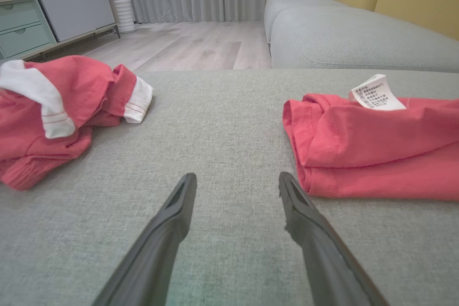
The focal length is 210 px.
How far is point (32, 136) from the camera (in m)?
0.15
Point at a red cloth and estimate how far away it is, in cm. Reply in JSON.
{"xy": [424, 151], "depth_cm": 14.2}
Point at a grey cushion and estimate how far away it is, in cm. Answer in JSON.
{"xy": [324, 37], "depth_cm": 59.4}
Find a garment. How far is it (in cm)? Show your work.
Pixel: (65, 96)
Edges: (16, 60), (74, 158)
Size in pixels = sqrt((74 - 16)^2 + (158 - 60)^2) = 114 px
Real size ≈ 9.0 cm
Depth = focal length * real size / size in pixels = 210 * 9.0 / 114 = 16.6 cm
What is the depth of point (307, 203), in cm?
8.5
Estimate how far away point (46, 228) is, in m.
0.13
